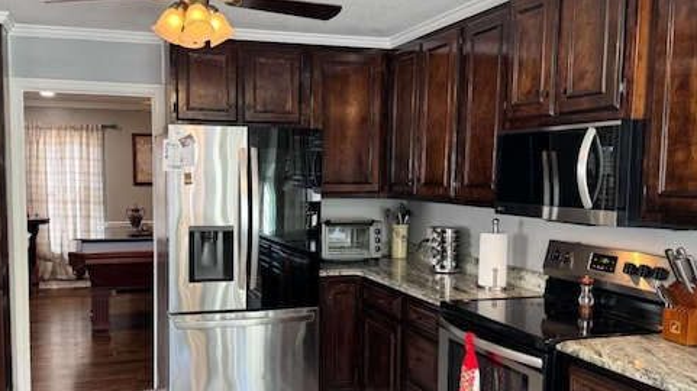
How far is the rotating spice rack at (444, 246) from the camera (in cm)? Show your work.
Edge pixels: (445, 226), (443, 273)
Real size ≈ 29.4 cm
Size in pixels = √((445 − 443)² + (273 − 226)²) = 47 px
Focal length ≈ 620 px
Depth = focal length × real size ÷ size in pixels = 620 × 29.4 ÷ 47 = 387.8 cm
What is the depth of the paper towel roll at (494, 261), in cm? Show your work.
Edge pixels: (493, 233), (492, 289)
Real size ≈ 30.1 cm
Size in pixels = √((493 − 492)² + (289 − 233)²) = 56 px
Depth = focal length × real size ÷ size in pixels = 620 × 30.1 ÷ 56 = 333.2 cm
